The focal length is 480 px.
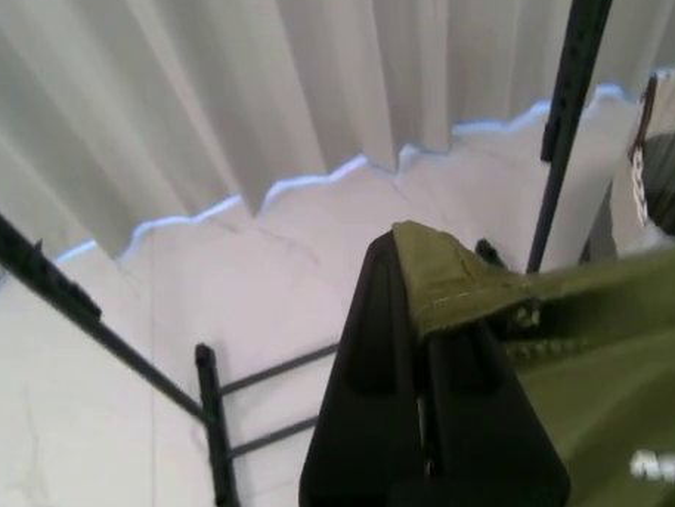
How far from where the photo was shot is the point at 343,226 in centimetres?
132.9

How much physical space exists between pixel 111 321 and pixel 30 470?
14.60 inches

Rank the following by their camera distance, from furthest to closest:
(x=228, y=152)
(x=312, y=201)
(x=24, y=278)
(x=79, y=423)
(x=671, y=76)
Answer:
(x=312, y=201) > (x=228, y=152) > (x=79, y=423) > (x=671, y=76) > (x=24, y=278)

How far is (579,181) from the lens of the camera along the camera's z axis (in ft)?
4.20

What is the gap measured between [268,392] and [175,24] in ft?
2.67

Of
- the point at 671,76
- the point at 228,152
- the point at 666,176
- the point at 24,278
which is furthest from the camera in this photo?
the point at 228,152

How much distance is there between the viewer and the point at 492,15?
46.52 inches

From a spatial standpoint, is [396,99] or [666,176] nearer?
[666,176]

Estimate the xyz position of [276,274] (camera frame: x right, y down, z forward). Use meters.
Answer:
(-0.156, 0.054, 1.271)

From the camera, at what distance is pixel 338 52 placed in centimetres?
119.1

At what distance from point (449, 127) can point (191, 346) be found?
908 mm

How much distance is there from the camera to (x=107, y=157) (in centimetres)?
126.3

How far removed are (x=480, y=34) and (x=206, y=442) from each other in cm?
118.3

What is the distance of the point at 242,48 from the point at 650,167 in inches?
36.92

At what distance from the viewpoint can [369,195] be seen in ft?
4.55

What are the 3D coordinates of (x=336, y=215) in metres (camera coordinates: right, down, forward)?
(0.000, -0.109, 1.362)

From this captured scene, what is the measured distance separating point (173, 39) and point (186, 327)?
66.7cm

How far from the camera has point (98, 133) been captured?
1.21m

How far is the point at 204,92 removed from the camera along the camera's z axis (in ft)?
3.74

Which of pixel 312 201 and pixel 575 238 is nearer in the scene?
pixel 575 238

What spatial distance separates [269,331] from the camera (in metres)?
1.16

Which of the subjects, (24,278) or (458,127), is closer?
(24,278)

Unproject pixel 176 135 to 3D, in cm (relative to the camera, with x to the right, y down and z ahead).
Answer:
(-41.0, -30.4, 125.0)
